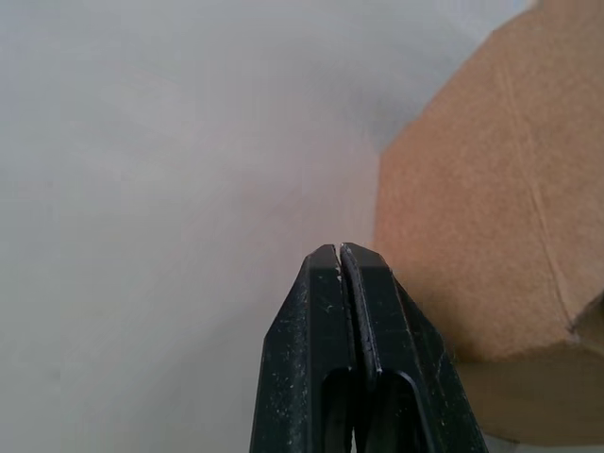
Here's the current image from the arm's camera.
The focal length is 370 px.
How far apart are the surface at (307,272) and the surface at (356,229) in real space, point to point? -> ~2.1 in.
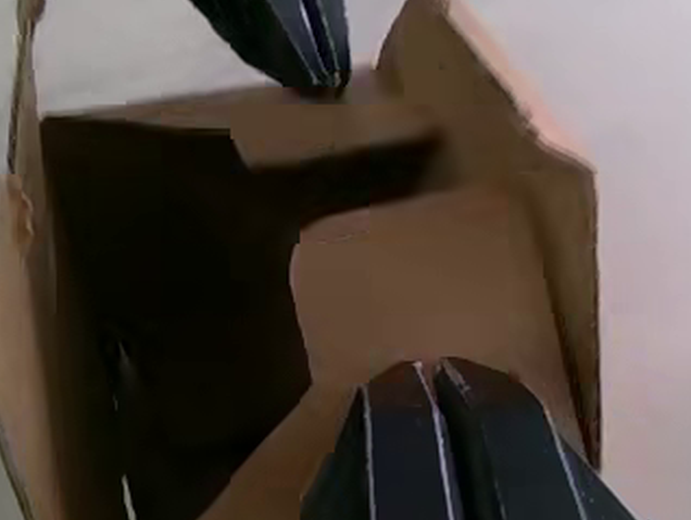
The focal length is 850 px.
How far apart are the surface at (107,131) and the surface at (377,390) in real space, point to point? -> ~3.3 in.
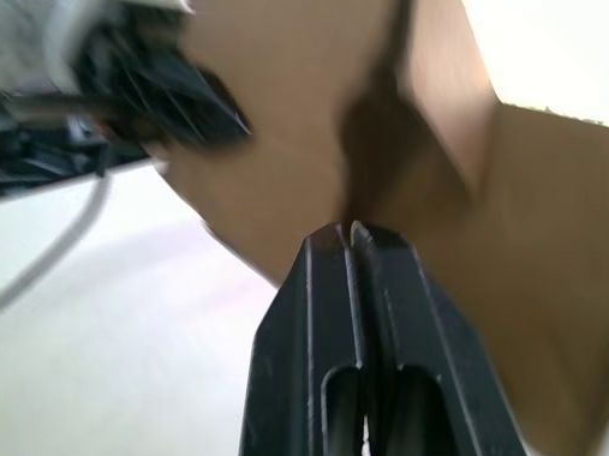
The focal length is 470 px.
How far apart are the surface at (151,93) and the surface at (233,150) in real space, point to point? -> ~1.9 in.
